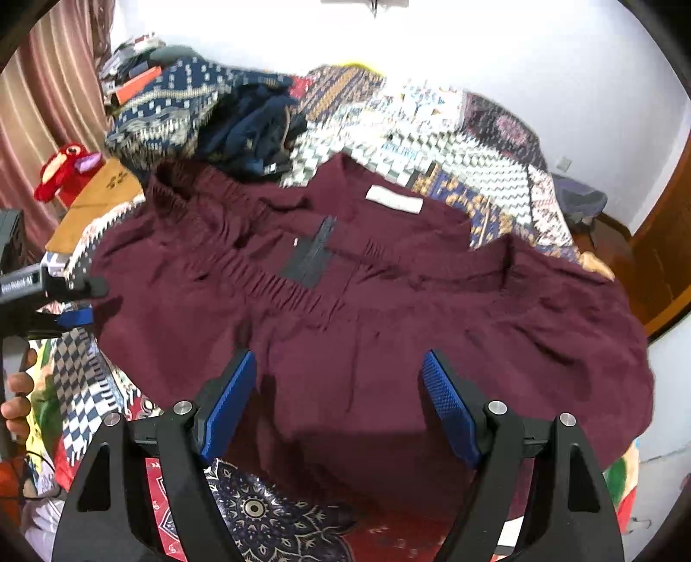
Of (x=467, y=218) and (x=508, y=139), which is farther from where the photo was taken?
(x=508, y=139)

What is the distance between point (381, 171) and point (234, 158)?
18.3 centimetres

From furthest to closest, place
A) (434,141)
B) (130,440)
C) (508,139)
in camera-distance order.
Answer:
(508,139)
(434,141)
(130,440)

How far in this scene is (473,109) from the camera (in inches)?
18.40

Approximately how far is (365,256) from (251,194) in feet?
0.48

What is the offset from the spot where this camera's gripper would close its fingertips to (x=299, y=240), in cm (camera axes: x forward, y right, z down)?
(12.6, -3.7, -8.3)

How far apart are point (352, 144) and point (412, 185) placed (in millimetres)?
106

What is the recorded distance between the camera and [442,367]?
0.09 m

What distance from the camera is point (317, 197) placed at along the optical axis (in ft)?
0.86

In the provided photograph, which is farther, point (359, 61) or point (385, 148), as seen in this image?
point (359, 61)

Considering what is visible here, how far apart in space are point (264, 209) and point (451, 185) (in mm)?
252

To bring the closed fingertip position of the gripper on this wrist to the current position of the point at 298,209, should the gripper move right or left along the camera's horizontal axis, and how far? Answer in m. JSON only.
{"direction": "left", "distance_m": 0.042}

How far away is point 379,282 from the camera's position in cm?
24.0

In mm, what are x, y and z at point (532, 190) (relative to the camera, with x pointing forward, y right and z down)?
(398, 390, -194)

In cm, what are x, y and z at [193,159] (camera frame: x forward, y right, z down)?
(23.8, -15.7, -14.1)

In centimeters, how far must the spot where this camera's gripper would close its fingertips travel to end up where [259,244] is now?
15.6

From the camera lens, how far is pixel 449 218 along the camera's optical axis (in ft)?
0.91

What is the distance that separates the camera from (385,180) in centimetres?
30.6

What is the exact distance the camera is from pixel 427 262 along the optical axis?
258 millimetres

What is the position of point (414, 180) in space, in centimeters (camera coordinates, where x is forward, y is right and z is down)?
(31.9, 10.2, -14.0)

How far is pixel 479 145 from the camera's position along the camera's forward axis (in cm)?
44.1

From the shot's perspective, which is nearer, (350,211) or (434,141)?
(350,211)

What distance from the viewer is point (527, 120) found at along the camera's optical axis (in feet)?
3.04

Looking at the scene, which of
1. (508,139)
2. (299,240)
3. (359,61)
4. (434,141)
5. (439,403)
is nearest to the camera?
(439,403)

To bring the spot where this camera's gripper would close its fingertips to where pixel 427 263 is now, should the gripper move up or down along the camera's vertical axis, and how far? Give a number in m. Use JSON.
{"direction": "up", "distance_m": 0.061}

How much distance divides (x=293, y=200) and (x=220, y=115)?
0.439 feet

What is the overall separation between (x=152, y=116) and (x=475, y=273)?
1.345 ft
